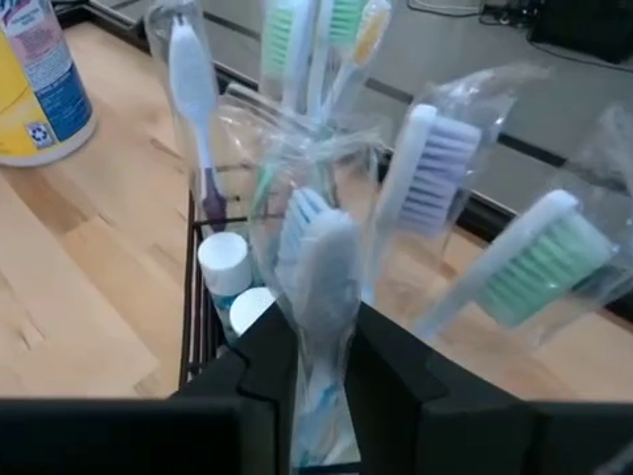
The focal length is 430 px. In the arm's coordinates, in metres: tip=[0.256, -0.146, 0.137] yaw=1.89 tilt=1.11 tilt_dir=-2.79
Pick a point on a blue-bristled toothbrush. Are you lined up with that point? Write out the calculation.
Blue-bristled toothbrush: pixel (437, 147)
Where the gripper would land if lowered vertically: (318, 312)
Error right in the image ≈ 0.025 m
Error up in the image ≈ 0.015 m
Image right, in the arm's axes = (cos(yaw), sin(yaw)) = (cos(1.89), sin(1.89)) = (-0.314, 0.949)
Image up, in the arm's axes = (-sin(yaw), cos(yaw)) = (-0.949, -0.314)
Move = error right · image right + error up · image up = 0.025 · (-0.314, 0.949) + 0.015 · (-0.949, -0.314) = (-0.022, 0.019) m
Target = tip + move = (0.256, -0.146) + (-0.022, 0.019) = (0.234, -0.127) m
Distance to move = √((-0.022)² + 0.019²) = 0.029 m
Lined up (within 0.02 m)? 0.029 ≥ 0.02, so no
